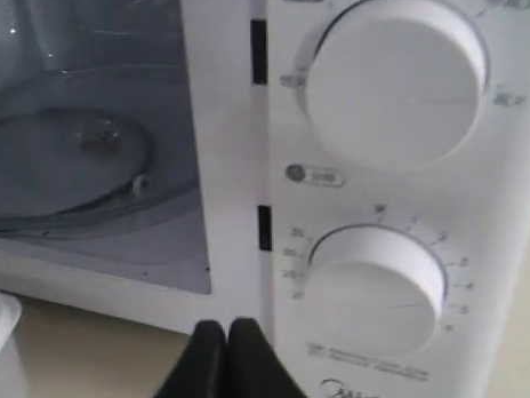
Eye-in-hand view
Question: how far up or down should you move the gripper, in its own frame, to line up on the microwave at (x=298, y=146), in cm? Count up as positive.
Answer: +2.8

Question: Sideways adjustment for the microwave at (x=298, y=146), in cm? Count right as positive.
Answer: +2.3

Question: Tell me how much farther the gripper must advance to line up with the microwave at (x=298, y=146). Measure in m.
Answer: 0.073

